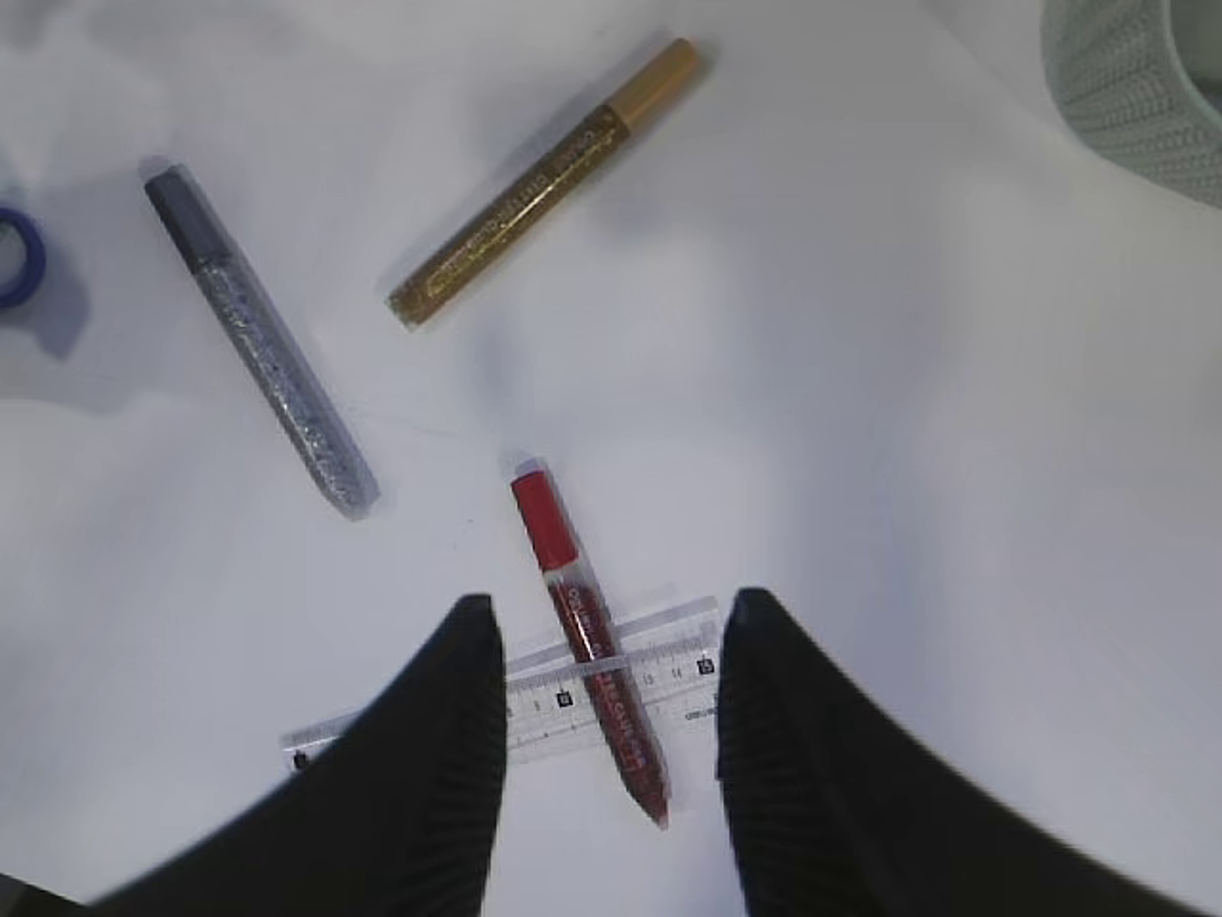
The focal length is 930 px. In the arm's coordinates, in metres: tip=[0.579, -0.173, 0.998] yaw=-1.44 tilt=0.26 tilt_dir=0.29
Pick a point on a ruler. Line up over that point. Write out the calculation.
Ruler: pixel (673, 644)
Going straight down, the gripper lands at: (621, 394)
Error right in the picture ≈ 0.018 m
Error up in the picture ≈ -0.084 m
Picture right, in the arm's axes = (cos(yaw), sin(yaw)) = (cos(-1.44), sin(-1.44)) = (0.130, -0.991)
Picture up, in the arm's axes = (-sin(yaw), cos(yaw)) = (0.991, 0.130)
Move = error right × picture right + error up × picture up = 0.018 × (0.130, -0.991) + (-0.084) × (0.991, 0.130) = (-0.081, -0.029) m
Goal = tip + move = (0.579, -0.173) + (-0.081, -0.029) = (0.498, -0.202) m
Distance to move = √((-0.081)² + (-0.029)²) = 0.086 m
Already lined up (within 0.02 m)? 0.086 ≥ 0.02, so no
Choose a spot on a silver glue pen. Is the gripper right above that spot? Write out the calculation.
Silver glue pen: pixel (231, 287)
Going straight down, the gripper lands at: (621, 394)
Error right in the picture ≈ -0.129 m
Error up in the picture ≈ 0.037 m
Picture right, in the arm's axes = (cos(yaw), sin(yaw)) = (cos(-1.44), sin(-1.44)) = (0.130, -0.991)
Picture up, in the arm's axes = (-sin(yaw), cos(yaw)) = (0.991, 0.130)
Move = error right × picture right + error up × picture up = -0.129 × (0.130, -0.991) + 0.037 × (0.991, 0.130) = (0.020, 0.133) m
Goal = tip + move = (0.579, -0.173) + (0.020, 0.133) = (0.599, -0.040) m
Distance to move = √(0.020² + 0.133²) = 0.134 m
Lined up (within 0.02 m)? 0.134 ≥ 0.02, so no
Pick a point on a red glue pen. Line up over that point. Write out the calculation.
Red glue pen: pixel (562, 562)
Going straight down, the gripper lands at: (621, 394)
Error right in the picture ≈ -0.019 m
Error up in the picture ≈ -0.055 m
Picture right, in the arm's axes = (cos(yaw), sin(yaw)) = (cos(-1.44), sin(-1.44)) = (0.130, -0.991)
Picture up, in the arm's axes = (-sin(yaw), cos(yaw)) = (0.991, 0.130)
Move = error right × picture right + error up × picture up = -0.019 × (0.130, -0.991) + (-0.055) × (0.991, 0.130) = (-0.057, 0.012) m
Goal = tip + move = (0.579, -0.173) + (-0.057, 0.012) = (0.522, -0.161) m
Distance to move = √((-0.057)² + 0.012²) = 0.058 m
Already lined up (within 0.02 m)? 0.058 ≥ 0.02, so no
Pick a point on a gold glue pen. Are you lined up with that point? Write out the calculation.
Gold glue pen: pixel (659, 81)
Going straight down, the gripper lands at: (621, 394)
Error right in the picture ≈ 0.013 m
Error up in the picture ≈ 0.102 m
Picture right, in the arm's axes = (cos(yaw), sin(yaw)) = (cos(-1.44), sin(-1.44)) = (0.130, -0.991)
Picture up, in the arm's axes = (-sin(yaw), cos(yaw)) = (0.991, 0.130)
Move = error right × picture right + error up × picture up = 0.013 × (0.130, -0.991) + 0.102 × (0.991, 0.130) = (0.103, 0.000) m
Goal = tip + move = (0.579, -0.173) + (0.103, 0.000) = (0.682, -0.173) m
Distance to move = √(0.103² + 0.000²) = 0.103 m
Lined up (within 0.02 m)? 0.103 ≥ 0.02, so no
